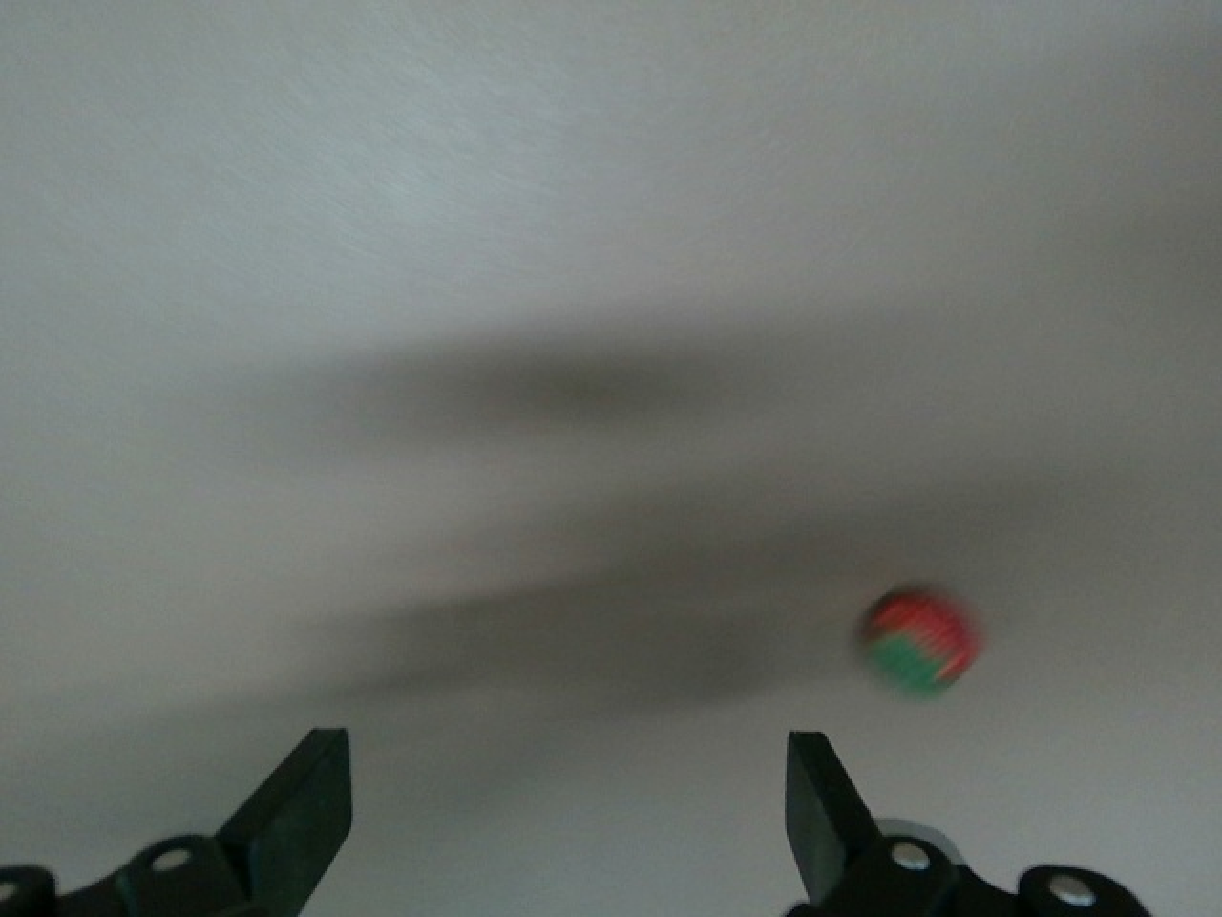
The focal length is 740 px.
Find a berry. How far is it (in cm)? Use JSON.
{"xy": [917, 640], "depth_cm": 23.2}
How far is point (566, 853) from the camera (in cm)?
25.3
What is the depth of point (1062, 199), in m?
0.22
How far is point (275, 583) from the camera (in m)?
0.21
